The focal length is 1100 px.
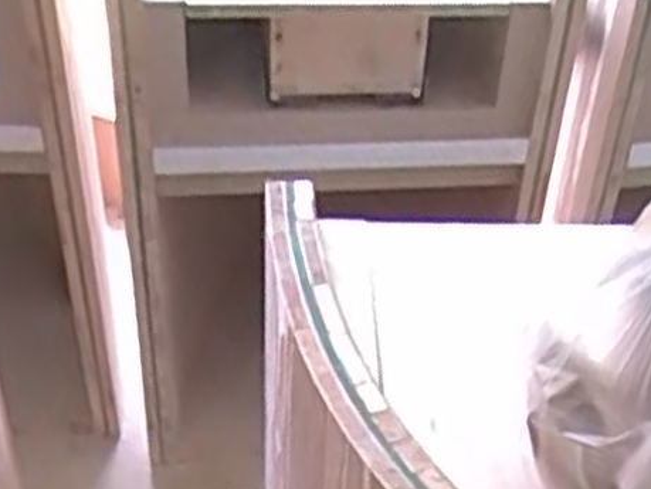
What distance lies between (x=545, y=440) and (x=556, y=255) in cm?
41.1

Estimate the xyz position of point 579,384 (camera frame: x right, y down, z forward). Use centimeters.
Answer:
(17.0, 9.4, 72.1)

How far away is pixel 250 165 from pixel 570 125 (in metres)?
0.557

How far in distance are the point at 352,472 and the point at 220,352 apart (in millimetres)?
1095

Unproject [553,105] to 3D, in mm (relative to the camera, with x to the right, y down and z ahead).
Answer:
(380, -230, 1818)

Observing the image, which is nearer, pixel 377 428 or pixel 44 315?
pixel 377 428

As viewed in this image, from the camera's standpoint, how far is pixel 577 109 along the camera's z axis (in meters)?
1.827

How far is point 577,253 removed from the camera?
3.606 ft

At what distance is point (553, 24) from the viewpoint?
1657mm

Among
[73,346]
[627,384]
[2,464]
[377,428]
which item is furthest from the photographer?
[73,346]

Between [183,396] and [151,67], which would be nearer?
[151,67]

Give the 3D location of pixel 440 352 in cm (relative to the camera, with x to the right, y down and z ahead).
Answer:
(12.5, 11.7, 118.5)

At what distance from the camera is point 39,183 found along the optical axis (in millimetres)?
1804

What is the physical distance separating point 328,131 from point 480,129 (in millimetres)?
247

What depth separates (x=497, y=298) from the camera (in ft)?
3.799

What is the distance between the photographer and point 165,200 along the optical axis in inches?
69.48

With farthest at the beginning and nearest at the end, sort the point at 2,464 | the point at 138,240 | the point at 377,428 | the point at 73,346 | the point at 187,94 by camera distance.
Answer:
the point at 73,346 → the point at 138,240 → the point at 187,94 → the point at 2,464 → the point at 377,428

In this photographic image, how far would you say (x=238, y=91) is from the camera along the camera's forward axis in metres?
1.647

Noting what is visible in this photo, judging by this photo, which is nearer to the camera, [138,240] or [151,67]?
[151,67]

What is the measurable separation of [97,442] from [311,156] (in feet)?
2.738

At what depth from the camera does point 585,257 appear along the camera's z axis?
1.092 meters

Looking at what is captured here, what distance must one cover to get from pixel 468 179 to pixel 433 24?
9.72 inches

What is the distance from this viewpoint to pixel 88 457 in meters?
2.174
